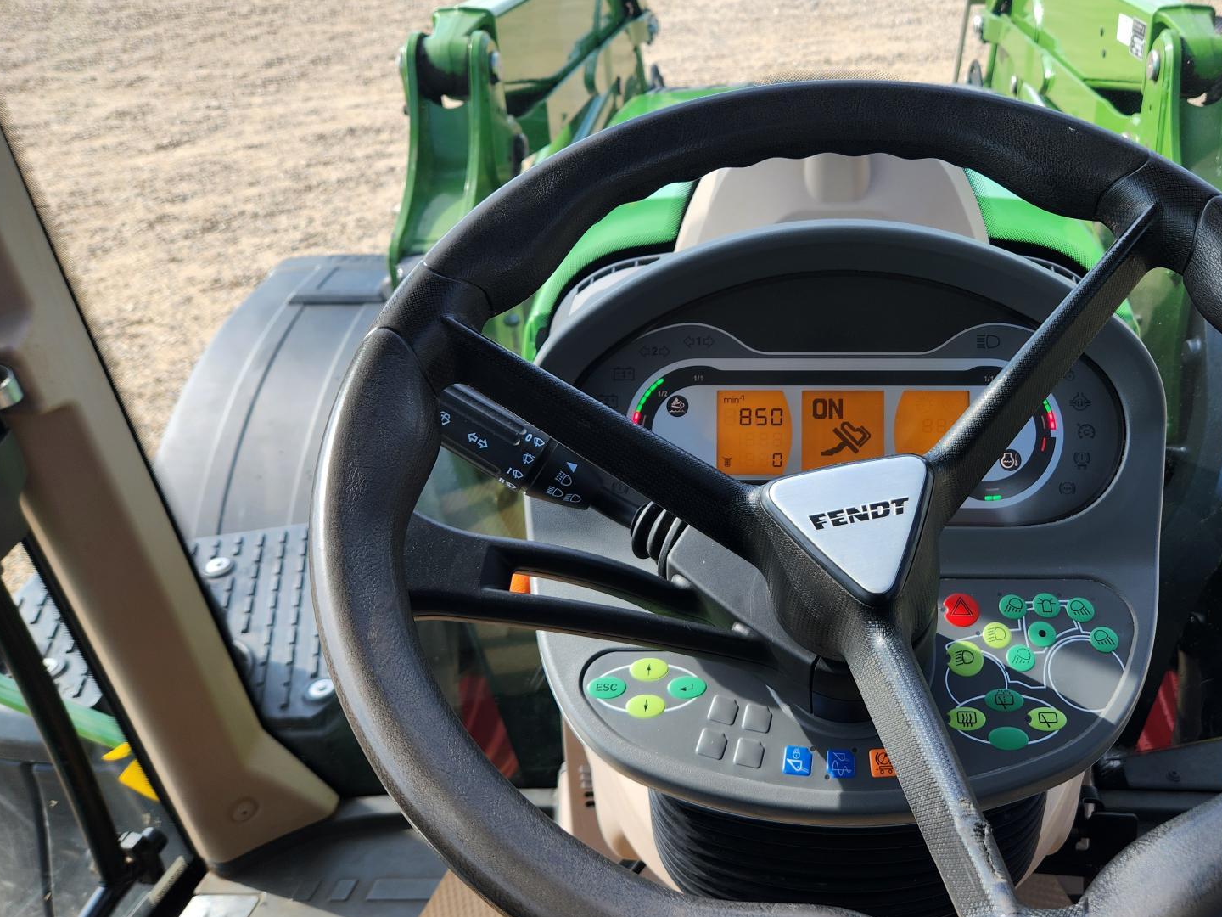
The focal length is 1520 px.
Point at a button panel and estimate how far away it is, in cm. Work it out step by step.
Location: (972, 676)
Edges: (615, 732), (1135, 661)
Size in pixels = √((1135 - 615)² + (732 - 661)²) = 525 px
Real size ≈ 23.3 cm
Depth = focal length × real size / size in pixels = 1520 × 23.3 / 525 = 67.5 cm
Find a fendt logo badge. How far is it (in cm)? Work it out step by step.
Location: (858, 513)
Edges: (809, 521), (907, 503)
Size in pixels = √((907 - 809)² + (521 - 503)²) = 100 px
Real size ≈ 3.8 cm
Depth = focal length × real size / size in pixels = 1520 × 3.8 / 100 = 57.8 cm
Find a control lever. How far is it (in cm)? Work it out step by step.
Location: (513, 450)
Edges: (437, 402), (603, 506)
Size in pixels = √((603 - 437)² + (506 - 402)²) = 196 px
Real size ≈ 8.6 cm
Depth = focal length × real size / size in pixels = 1520 × 8.6 / 196 = 66.7 cm
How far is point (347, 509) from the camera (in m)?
0.556
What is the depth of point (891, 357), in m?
0.764
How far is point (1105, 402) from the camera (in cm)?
73.6
